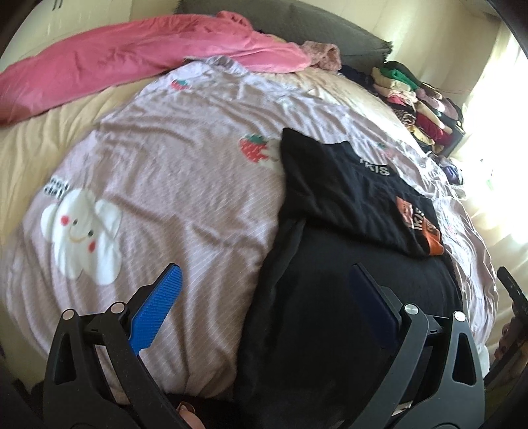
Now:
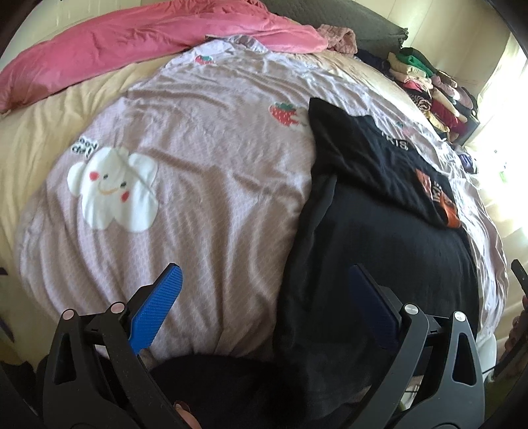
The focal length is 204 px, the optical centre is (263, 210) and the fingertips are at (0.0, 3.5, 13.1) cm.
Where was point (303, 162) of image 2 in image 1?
[269, 206]
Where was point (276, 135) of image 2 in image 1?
[242, 175]
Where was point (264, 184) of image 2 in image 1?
[224, 237]
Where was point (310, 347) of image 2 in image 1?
[271, 394]
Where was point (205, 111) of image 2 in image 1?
[172, 149]
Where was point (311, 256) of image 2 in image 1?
[272, 310]
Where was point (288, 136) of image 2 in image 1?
[256, 175]
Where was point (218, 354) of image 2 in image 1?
[188, 395]
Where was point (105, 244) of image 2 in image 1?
[77, 293]
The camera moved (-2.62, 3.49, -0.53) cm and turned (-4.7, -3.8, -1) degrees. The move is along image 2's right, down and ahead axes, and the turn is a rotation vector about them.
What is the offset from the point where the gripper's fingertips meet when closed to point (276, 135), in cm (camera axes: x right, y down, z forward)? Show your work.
Match in image 1: (242, 175)
Lens distortion: too large to triangulate
Depth ≈ 26.6 cm
Right of the camera ≈ 1.8 cm
Down from the camera ≈ -10.3 cm
From the fingertips = (right, down, depth) − fingertips = (1.8, -10.3, 26.6) − (0.0, 3.5, 13.1) = (1.8, -13.8, 13.5) cm
Between the fingers? no
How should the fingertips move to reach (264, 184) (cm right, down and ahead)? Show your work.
Match in image 1: (224, 237)
Lens distortion: small
Without the rotation = (224, 237) rotated by (4.7, 3.8, 1) degrees = (238, 219)
Parallax in y = 219 − 184 = 35 px
Pixels from centre = 219 − 210 = 9 px
Depth = (focal length × move down − pixels from centre × move ahead) ÷ parallax = (204 × 3.49 − 9 × (-0.53)) ÷ 35 = (711.96 − (-4.77)) ÷ 35 = 716.73 ÷ 35 = 20.5 cm
Right of the camera = (x − centre x) × depth ÷ focal length = (264 − 263) × 20.5 ÷ 204 = 0.1 cm
Down from the camera = (y − centre y) × depth ÷ focal length = (184 − 210) × 20.5 ÷ 204 = -2.6 cm
From the fingertips = (right, down, depth) − fingertips = (0.1, -2.6, 20.5) − (0.0, 3.5, 13.1) = (0.1, -6.1, 7.4) cm
Between the fingers? no
